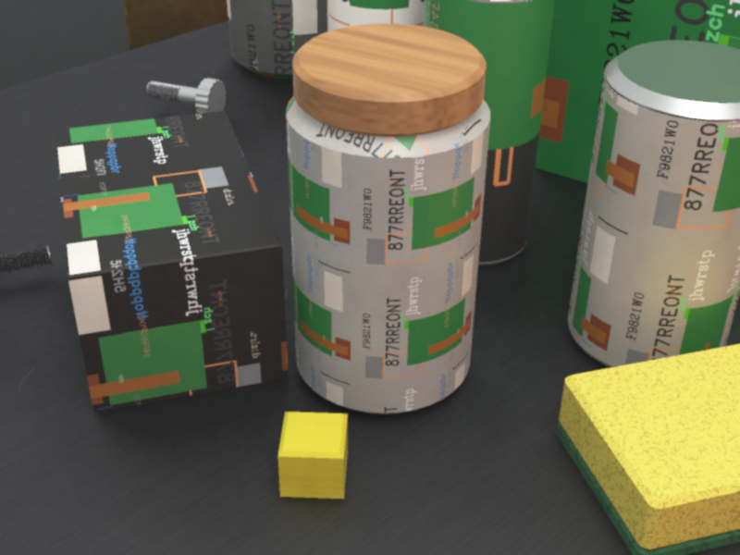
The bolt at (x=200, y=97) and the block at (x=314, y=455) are 31 cm apart.
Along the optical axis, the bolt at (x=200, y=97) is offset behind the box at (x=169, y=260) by 23 cm.
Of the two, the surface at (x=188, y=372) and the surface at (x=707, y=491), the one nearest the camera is the surface at (x=707, y=491).
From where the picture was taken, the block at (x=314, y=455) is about 34 cm away.
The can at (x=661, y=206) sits 36 cm from the camera.
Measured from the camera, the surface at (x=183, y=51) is 70 cm away.
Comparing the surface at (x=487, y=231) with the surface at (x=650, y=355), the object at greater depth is the surface at (x=487, y=231).
